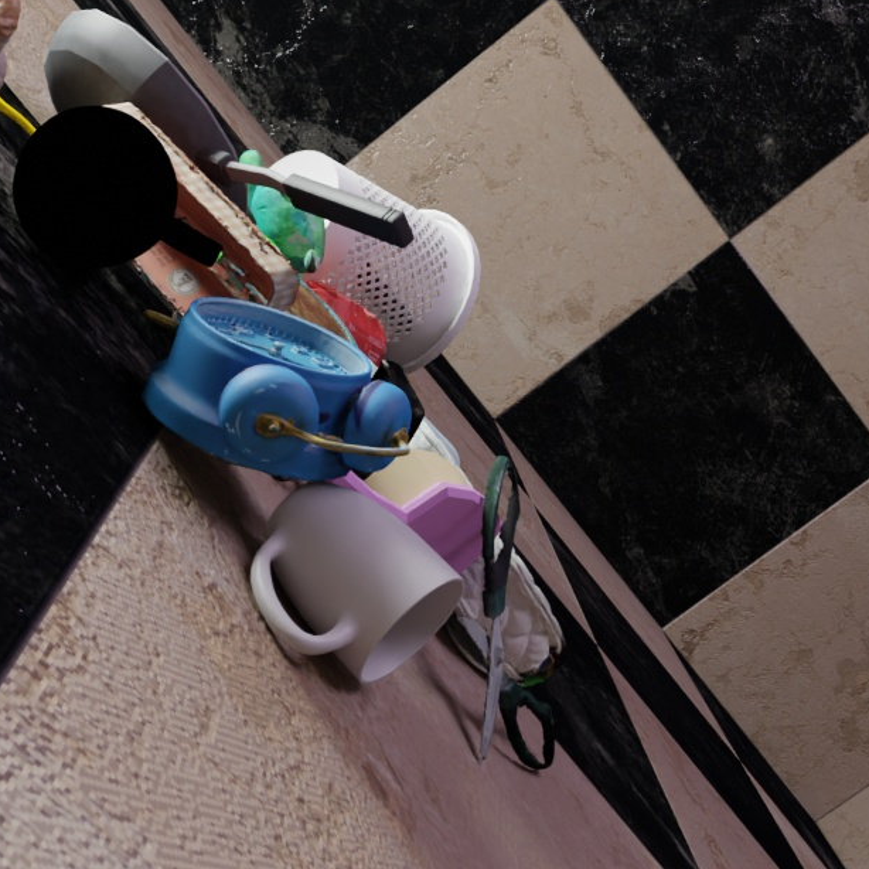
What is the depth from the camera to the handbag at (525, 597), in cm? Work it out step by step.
Edge pixels: (412, 438), (548, 675)
Real size parallel to the image plane: about 20.8 cm
Apparent size = sqrt((548 - 412)^2 + (675 - 438)^2) = 273 px
Focal length: about 1300 px
Distance = focal length * real size / apparent size = 1300 * 20.8 / 273 = 99.0 cm
